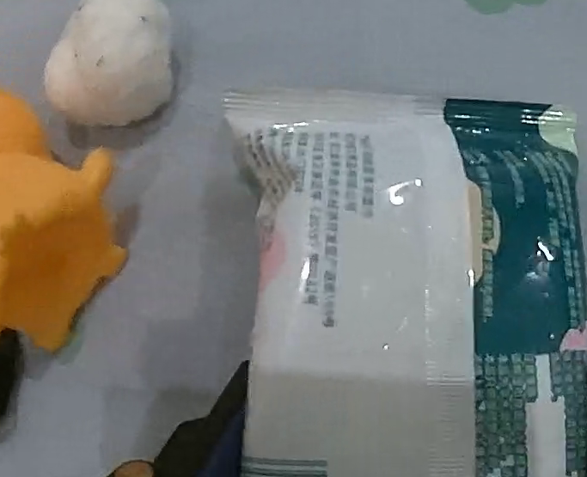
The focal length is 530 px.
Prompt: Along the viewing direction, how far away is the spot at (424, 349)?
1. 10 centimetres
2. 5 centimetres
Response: 1.

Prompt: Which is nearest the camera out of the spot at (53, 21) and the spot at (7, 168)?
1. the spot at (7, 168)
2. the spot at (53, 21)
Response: 1.

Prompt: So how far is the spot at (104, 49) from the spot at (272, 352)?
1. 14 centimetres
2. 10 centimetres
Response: 2.

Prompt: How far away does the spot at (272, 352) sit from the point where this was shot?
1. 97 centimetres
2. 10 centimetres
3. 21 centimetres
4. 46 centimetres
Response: 2.

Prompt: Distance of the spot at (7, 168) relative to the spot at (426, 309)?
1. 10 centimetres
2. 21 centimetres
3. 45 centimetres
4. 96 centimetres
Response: 1.

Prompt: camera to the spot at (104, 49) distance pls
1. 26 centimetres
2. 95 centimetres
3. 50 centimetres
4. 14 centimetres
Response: 4.

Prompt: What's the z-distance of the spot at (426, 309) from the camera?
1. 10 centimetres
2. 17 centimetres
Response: 1.

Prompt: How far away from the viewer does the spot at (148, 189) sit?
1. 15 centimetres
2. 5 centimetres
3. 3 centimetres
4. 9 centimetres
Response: 1.

